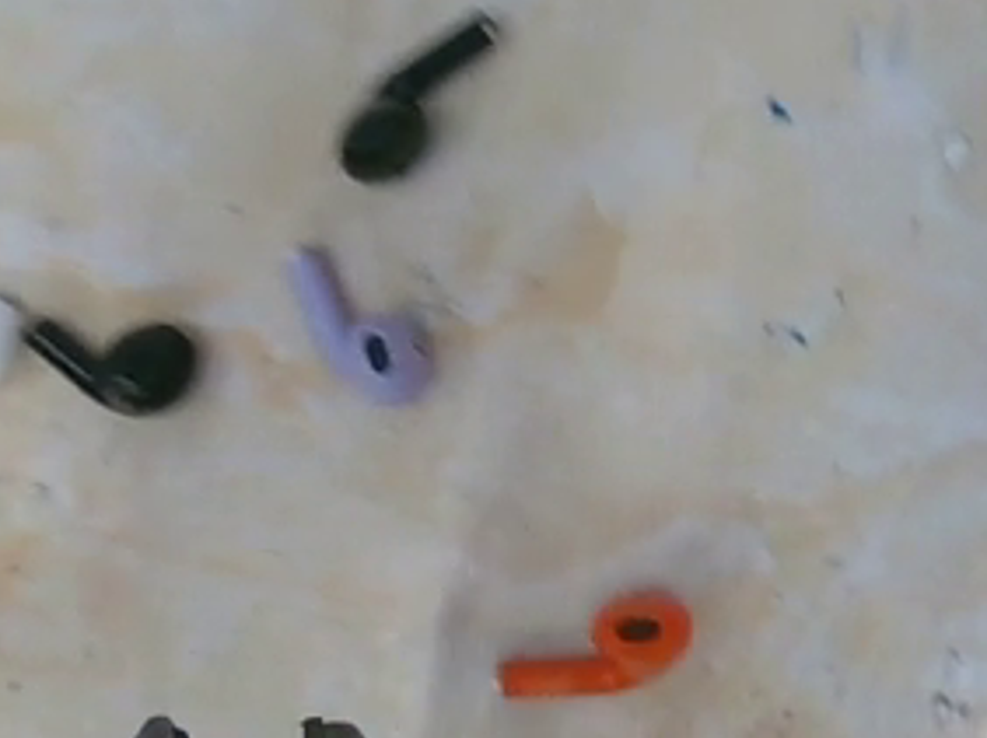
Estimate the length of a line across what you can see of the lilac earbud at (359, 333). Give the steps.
Actual span ≈ 3.0 cm
Endpoints: (291, 284), (430, 385)
Span in the image = √((430 - 291)² + (385 - 284)²) = 172 px
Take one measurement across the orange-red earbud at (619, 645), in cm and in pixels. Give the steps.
Actual span ≈ 3.1 cm
Endpoints: (514, 698), (689, 611)
Span in the image = √((689 - 514)² + (698 - 611)²) = 195 px
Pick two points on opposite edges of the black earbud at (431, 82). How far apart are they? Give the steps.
Actual span ≈ 3.2 cm
Endpoints: (358, 177), (485, 14)
Span in the image = √((485 - 358)² + (177 - 14)²) = 207 px
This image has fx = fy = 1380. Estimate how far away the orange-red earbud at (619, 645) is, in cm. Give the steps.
Depth = focal length · actual span / span in the image = 1380 · 3.1 / 195 = 21.9 cm
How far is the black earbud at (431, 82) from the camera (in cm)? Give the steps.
Depth = focal length · actual span / span in the image = 1380 · 3.2 / 207 = 21.3 cm
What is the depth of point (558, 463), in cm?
22.1
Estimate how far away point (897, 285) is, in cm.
20.5
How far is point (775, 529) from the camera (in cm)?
21.2
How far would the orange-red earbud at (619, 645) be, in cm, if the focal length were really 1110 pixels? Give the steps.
Depth = focal length · actual span / span in the image = 1110 · 3.1 / 195 = 17.6 cm
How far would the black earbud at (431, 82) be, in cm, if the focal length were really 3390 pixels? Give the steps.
Depth = focal length · actual span / span in the image = 3390 · 3.2 / 207 = 52.4 cm
